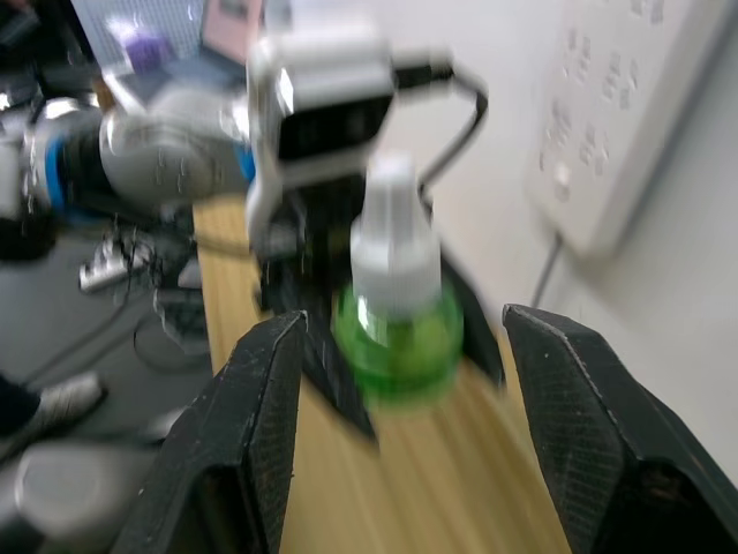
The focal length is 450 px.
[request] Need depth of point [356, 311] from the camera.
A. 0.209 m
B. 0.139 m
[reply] B.
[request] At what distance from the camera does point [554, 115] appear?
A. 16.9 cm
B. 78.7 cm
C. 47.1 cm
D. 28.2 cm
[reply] D.
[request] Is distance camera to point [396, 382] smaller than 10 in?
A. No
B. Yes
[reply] B.
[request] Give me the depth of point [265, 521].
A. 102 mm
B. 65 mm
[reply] B.
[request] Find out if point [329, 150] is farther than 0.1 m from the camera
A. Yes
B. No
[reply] A.
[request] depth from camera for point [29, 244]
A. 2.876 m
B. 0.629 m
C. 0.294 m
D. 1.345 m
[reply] C.
